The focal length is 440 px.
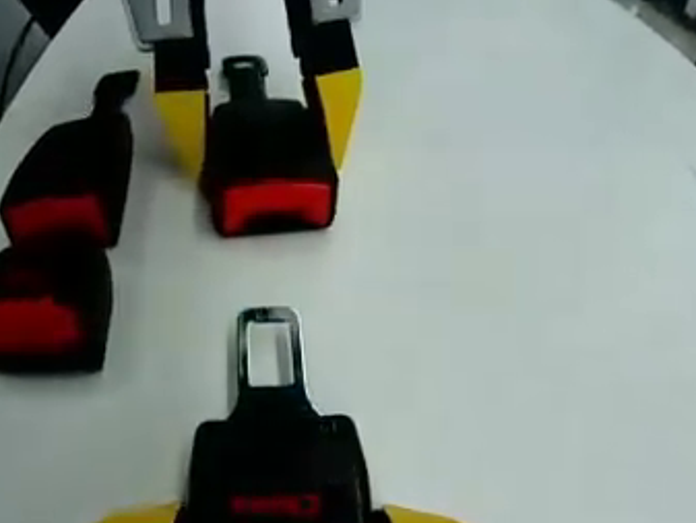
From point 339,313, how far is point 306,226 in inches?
1.56

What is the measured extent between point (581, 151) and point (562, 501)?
9.37 inches

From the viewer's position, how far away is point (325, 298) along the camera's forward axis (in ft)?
0.562

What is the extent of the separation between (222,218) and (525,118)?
234mm

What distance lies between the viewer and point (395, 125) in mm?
252

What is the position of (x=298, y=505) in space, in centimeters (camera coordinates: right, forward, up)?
(-1.1, 9.9, -6.2)

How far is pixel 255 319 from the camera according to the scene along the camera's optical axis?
154 millimetres

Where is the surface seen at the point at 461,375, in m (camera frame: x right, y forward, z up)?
(0.045, 0.161, -0.042)

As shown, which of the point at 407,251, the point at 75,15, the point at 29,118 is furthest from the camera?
the point at 75,15

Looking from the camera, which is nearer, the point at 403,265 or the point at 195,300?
the point at 195,300

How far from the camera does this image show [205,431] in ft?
0.374

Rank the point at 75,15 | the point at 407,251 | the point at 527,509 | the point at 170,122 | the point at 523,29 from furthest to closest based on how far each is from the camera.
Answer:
the point at 523,29 > the point at 75,15 > the point at 407,251 > the point at 170,122 > the point at 527,509

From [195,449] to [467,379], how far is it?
10.3 cm

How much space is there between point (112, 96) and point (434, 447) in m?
0.254

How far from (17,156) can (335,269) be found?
0.642 ft

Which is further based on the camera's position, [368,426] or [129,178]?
[129,178]

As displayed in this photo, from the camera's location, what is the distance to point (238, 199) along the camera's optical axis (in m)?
0.164

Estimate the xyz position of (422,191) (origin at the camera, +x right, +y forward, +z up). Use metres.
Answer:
(0.038, 0.219, 0.036)

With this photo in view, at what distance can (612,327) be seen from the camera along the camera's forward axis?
190 millimetres

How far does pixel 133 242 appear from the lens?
0.564 ft

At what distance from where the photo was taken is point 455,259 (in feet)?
0.640

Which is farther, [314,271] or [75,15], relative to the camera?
[75,15]

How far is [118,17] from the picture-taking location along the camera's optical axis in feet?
1.059
